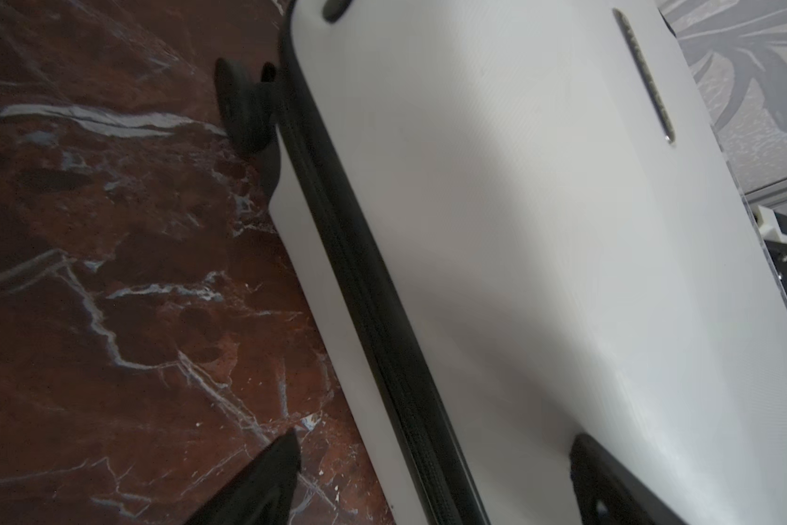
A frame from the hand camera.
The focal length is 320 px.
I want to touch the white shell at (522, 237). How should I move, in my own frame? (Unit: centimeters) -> Right by 2.5 cm, up by 5.6 cm, forward by 2.1 cm
